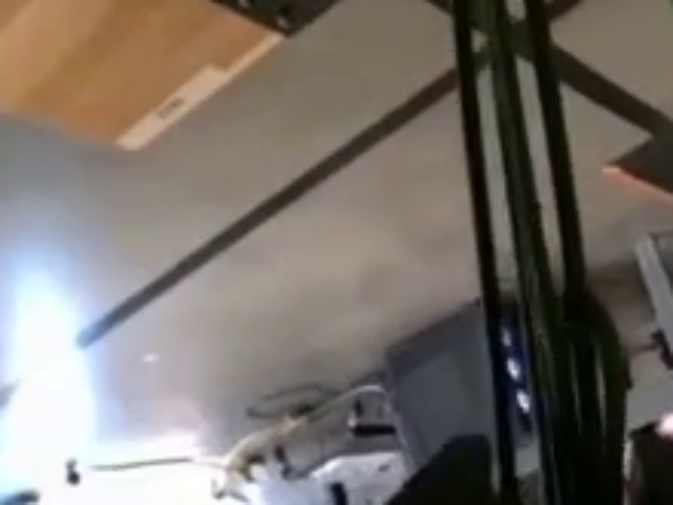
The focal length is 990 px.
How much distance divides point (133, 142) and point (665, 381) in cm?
284.8

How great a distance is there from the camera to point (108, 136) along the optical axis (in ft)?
1.564

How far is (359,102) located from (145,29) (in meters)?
1.651

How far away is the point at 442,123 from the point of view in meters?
2.179

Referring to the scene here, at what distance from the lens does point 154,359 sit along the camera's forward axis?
9.766 feet

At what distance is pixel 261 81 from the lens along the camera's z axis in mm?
1885

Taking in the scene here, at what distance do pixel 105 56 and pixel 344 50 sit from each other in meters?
1.479

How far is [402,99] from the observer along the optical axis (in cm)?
205.0

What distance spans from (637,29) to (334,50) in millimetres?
649

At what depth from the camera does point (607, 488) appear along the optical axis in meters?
0.098

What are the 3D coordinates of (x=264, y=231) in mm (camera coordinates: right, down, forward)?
(-161, -48, 2423)

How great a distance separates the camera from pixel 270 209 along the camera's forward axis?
234.2 cm

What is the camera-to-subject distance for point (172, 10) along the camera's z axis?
384 mm

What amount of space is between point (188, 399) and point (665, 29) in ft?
6.618

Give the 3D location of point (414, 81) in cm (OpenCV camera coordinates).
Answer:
(16.3, -34.0, 200.5)

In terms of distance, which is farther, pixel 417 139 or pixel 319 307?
pixel 319 307

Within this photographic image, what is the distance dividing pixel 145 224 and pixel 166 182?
6.70 inches

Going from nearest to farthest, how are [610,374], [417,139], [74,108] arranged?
[610,374]
[74,108]
[417,139]

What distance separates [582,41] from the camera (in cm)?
202.0

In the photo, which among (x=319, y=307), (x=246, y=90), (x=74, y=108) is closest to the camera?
(x=74, y=108)

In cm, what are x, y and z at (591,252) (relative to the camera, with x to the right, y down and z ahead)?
(82.2, 0.0, 310.2)

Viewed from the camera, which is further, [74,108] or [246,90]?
[246,90]

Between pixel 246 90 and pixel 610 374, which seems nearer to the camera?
pixel 610 374
